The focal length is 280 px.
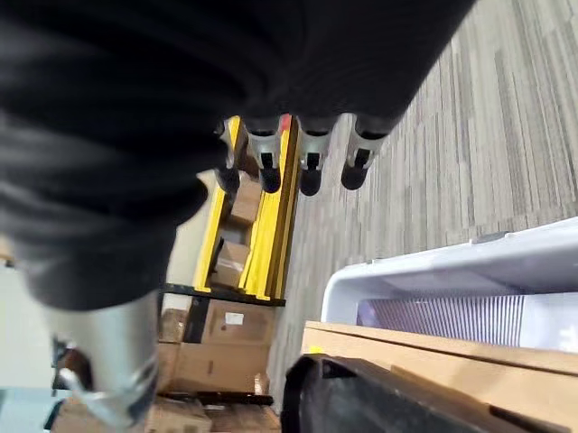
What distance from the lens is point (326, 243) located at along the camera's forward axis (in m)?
1.448

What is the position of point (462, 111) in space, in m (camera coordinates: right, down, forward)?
(0.554, -0.351, 0.846)

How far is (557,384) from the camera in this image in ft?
0.384

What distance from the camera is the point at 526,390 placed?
0.414 feet

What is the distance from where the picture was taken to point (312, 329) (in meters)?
0.350

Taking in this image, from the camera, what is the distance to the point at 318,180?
17.7 cm

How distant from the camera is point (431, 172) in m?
0.913

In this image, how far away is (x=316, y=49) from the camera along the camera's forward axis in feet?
0.207

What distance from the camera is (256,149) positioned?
146 mm

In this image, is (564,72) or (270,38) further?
(564,72)

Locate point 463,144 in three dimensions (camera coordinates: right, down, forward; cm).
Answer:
(54.4, -24.7, 82.7)

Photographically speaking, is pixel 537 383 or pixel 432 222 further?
pixel 432 222

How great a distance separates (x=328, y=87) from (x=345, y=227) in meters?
1.275

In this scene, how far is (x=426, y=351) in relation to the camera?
0.611 ft

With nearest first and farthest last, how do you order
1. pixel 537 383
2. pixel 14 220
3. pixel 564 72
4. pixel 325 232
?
pixel 14 220 → pixel 537 383 → pixel 564 72 → pixel 325 232

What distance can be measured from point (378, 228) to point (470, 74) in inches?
21.64

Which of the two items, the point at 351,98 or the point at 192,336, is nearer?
the point at 351,98

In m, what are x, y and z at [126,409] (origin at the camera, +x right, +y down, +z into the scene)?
(-0.047, 0.056, 0.090)

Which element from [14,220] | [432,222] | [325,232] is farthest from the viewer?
[325,232]

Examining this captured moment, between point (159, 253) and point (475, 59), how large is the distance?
1107mm

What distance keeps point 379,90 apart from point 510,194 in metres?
0.813

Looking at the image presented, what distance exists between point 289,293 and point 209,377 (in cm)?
65.0

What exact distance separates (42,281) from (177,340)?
1.724m
